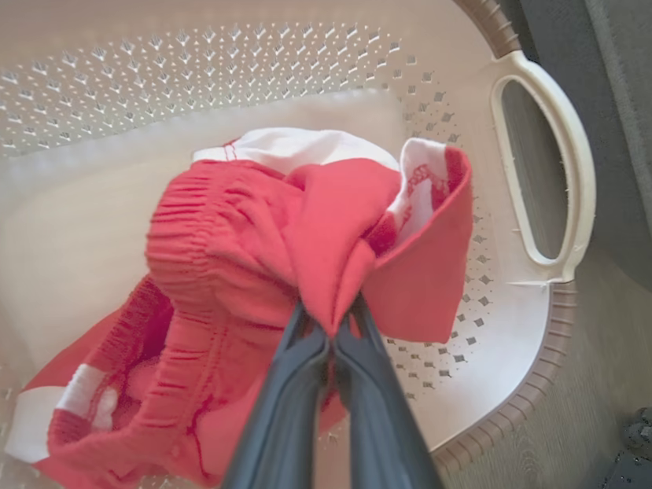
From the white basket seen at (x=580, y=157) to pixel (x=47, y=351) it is twenty-eight centimetres.
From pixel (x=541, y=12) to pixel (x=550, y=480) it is forty-four centimetres.
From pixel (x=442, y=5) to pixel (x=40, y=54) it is seventeen centimetres.
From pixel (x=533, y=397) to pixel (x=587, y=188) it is ten centimetres.
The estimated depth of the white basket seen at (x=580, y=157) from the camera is sixteen centimetres.
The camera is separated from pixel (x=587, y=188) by sixteen centimetres.
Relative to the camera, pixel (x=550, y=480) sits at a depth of thirty-eight centimetres.
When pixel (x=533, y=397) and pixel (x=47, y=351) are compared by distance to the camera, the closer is pixel (x=533, y=397).
